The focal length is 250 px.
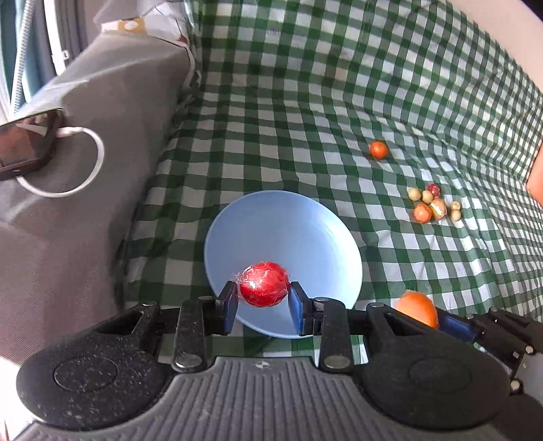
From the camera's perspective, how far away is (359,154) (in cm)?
46.1

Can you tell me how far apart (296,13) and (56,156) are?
0.530 metres

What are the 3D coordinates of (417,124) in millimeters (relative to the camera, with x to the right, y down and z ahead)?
(434, -289, 577)

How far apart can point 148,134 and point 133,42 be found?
17.9cm

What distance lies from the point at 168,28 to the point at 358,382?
22.34 inches

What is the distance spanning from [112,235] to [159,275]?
0.077 metres

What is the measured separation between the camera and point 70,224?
6.32 inches

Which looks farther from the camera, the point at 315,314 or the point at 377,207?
the point at 377,207

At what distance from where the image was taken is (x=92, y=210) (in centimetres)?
18.3

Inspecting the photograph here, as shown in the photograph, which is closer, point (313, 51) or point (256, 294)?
point (256, 294)

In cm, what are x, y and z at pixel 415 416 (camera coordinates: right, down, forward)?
(3.2, 4.1, 3.5)

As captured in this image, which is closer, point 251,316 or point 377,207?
point 251,316

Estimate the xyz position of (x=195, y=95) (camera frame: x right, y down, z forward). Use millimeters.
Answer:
(-145, -274, 467)

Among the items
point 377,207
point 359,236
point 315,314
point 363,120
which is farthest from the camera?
point 363,120

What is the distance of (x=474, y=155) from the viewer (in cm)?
59.0

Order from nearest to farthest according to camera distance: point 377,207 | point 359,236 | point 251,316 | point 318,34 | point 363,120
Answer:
point 251,316 → point 359,236 → point 377,207 → point 318,34 → point 363,120

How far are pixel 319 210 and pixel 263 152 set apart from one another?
14.8cm

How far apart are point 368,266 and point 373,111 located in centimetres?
44.5

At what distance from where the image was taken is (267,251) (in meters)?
0.310

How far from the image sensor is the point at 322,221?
33.9 centimetres

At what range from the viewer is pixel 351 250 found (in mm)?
315

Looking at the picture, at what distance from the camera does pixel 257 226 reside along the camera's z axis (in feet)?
1.059

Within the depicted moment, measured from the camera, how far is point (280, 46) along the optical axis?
0.455 m
